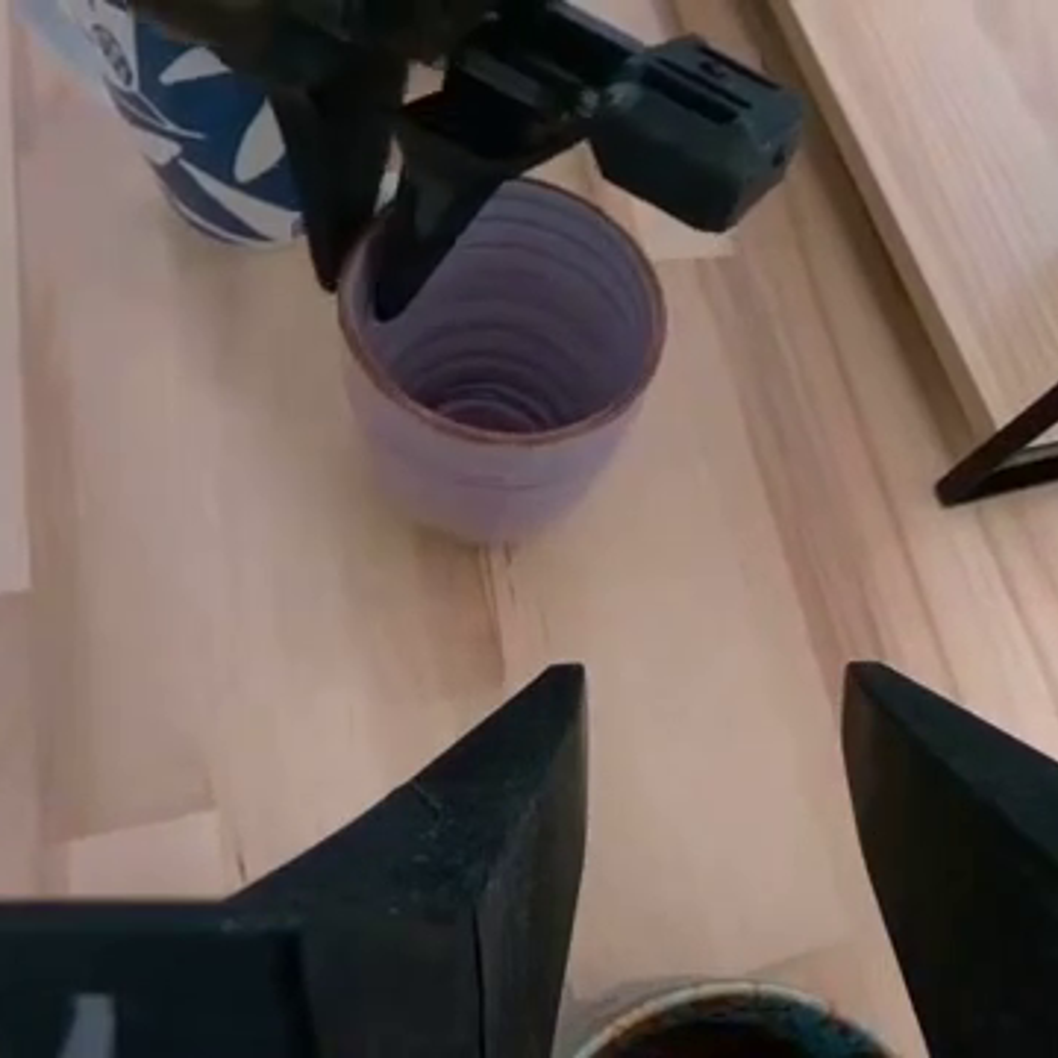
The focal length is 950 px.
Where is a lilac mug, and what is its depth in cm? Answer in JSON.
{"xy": [504, 377], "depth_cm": 30.7}
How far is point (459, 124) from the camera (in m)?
0.210
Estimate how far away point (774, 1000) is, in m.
0.189
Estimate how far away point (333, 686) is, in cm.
30.3
